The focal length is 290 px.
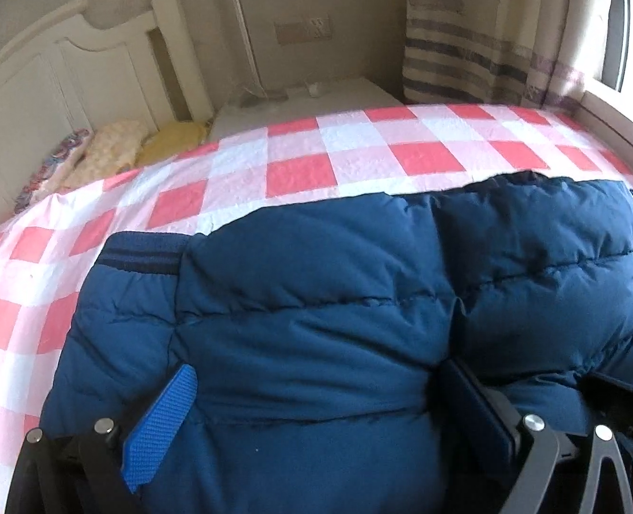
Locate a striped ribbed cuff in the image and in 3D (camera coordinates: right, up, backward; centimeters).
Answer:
[143,258], at (-9.6, 0.1, -14.2)

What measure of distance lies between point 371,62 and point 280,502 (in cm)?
113.3

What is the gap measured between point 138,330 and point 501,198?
18.1cm

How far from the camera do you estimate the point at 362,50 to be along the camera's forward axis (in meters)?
0.832

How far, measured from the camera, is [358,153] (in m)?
0.264

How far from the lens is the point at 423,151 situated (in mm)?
257

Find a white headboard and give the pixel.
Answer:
[34,101]

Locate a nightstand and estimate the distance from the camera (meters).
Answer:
(319, 97), 0.783 meters

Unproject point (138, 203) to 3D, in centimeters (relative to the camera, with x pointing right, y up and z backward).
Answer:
(-18.9, 6.0, -26.8)

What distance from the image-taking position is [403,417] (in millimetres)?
95

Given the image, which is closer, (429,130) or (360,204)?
(360,204)

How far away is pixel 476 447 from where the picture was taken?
0.069 metres

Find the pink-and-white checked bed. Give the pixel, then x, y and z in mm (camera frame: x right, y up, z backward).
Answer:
[242,157], at (-77, 104, -288)

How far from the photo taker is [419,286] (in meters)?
0.111

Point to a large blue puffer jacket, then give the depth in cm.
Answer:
[319,301], 11.3 cm

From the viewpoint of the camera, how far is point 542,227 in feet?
0.329

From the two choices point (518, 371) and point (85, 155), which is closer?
point (518, 371)

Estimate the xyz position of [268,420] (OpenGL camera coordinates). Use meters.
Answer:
(-0.018, -0.061, -0.097)

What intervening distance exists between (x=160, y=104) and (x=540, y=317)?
1.079 metres

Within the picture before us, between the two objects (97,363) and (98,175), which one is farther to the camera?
(98,175)

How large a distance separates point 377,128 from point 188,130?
71.0cm

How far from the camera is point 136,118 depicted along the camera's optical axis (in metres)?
0.792
